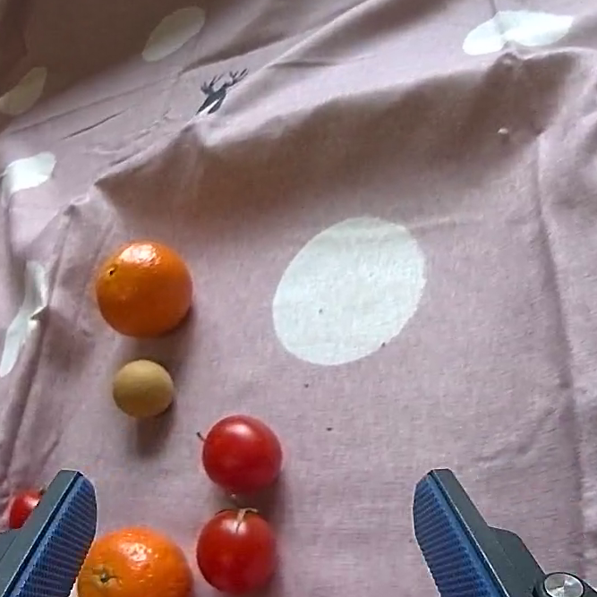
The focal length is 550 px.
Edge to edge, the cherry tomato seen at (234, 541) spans 3 cm.
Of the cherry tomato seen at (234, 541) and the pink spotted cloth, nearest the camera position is the cherry tomato.
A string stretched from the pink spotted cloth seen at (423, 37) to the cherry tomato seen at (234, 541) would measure 29 cm.
